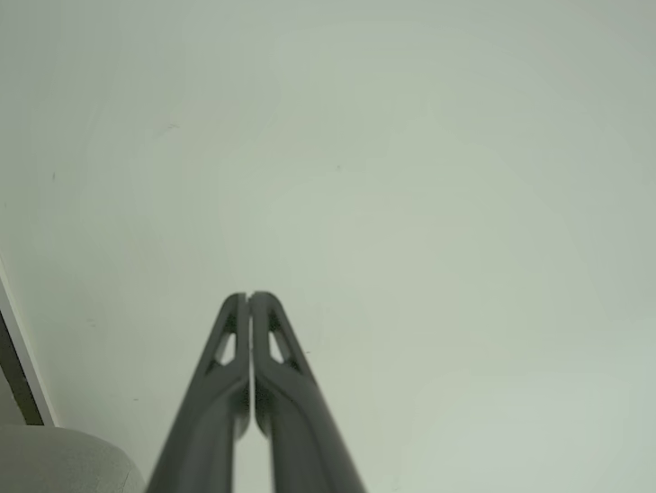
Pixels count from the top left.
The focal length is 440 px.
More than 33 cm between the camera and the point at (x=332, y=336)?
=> Yes
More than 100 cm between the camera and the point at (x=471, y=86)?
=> No
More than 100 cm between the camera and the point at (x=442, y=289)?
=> No
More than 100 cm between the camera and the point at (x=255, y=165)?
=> No
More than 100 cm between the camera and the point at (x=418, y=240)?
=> No
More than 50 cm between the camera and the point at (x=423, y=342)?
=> Yes
